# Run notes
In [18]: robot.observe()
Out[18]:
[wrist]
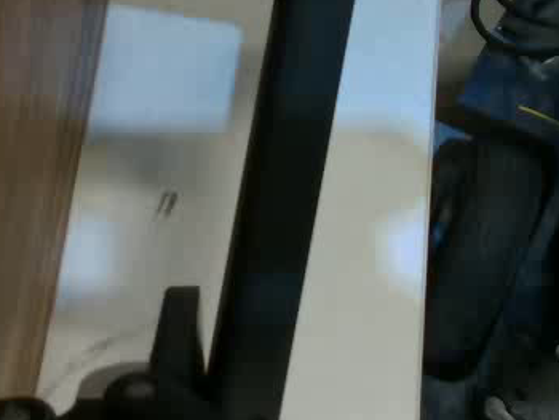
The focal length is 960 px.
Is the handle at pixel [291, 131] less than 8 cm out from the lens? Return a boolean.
False

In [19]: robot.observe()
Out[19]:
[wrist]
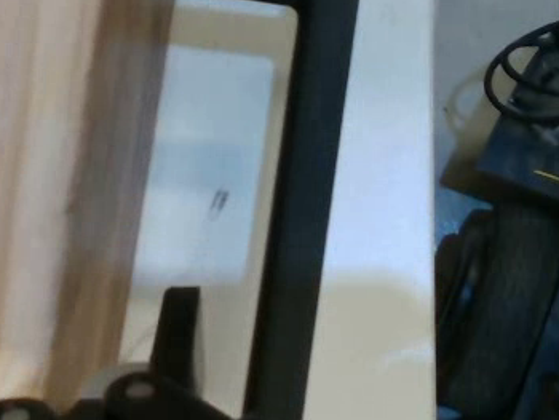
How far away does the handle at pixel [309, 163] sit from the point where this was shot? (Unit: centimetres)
About 25 cm.

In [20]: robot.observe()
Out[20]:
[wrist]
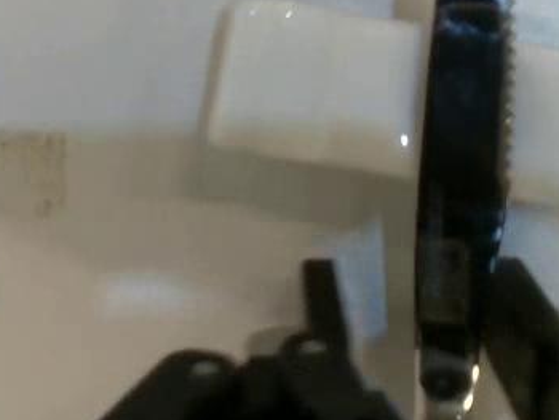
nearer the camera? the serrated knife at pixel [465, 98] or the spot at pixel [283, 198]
The serrated knife at pixel [465, 98].

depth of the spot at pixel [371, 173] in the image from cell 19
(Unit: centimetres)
About 32 cm.

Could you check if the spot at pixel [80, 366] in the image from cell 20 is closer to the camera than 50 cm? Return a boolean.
True

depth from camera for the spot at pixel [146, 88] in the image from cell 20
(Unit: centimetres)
About 21 cm.

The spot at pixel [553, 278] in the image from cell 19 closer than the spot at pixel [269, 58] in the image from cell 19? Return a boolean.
False

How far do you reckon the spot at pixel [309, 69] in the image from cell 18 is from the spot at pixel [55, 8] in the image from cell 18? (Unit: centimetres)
About 5 cm.

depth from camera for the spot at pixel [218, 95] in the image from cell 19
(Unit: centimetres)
About 32 cm.

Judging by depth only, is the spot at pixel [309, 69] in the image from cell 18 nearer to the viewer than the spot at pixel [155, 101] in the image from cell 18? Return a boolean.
True

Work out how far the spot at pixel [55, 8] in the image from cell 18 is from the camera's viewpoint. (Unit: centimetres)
About 18 cm.

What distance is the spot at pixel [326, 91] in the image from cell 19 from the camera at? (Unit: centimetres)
About 25 cm.

